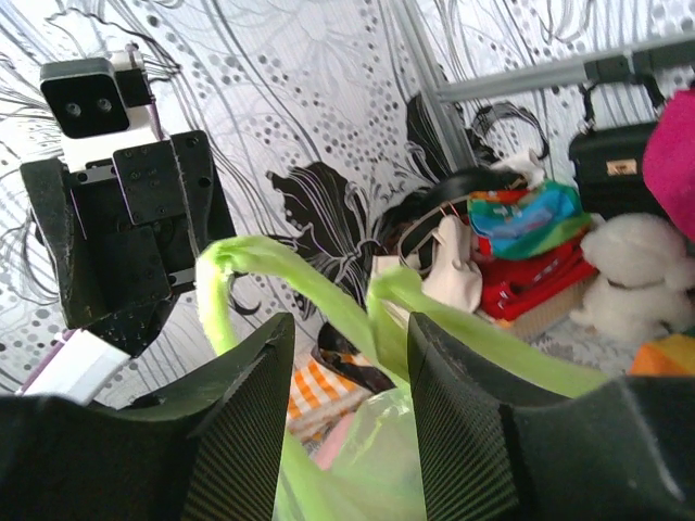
nearer item, the spot at pixel <327, 149> vs the spot at pixel <24, 89>: spot at pixel <24, 89>
the spot at pixel <426, 220> depth estimate (centimeters): 84.9
the spot at pixel <559, 347> distance from viewpoint (centimeters): 74.5
farther one between the spot at pixel <402, 176> and the spot at pixel <469, 64>: spot at pixel <402, 176>
